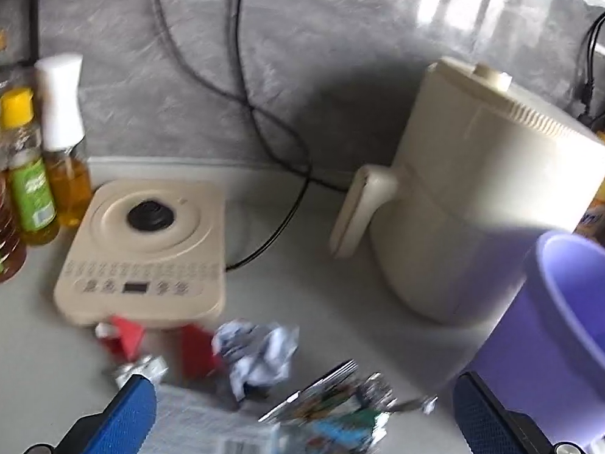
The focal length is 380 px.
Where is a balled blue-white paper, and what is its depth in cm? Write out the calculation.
Pixel: (257, 358)
Edges: (223, 367), (298, 332)
Size in pixels = √((298 - 223)² + (367 - 332)²) = 83 px
True size ≈ 6.2 cm
Depth = focal length × true size / size in pixels = 380 × 6.2 / 83 = 28.4 cm
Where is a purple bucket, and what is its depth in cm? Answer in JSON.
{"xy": [534, 368], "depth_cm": 24.1}
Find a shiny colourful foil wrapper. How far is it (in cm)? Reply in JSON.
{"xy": [334, 424], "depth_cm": 25.4}
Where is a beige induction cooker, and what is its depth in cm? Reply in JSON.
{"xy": [147, 247], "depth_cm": 36.9}
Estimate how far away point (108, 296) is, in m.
0.31
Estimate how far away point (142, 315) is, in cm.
30.9
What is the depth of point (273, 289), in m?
0.40
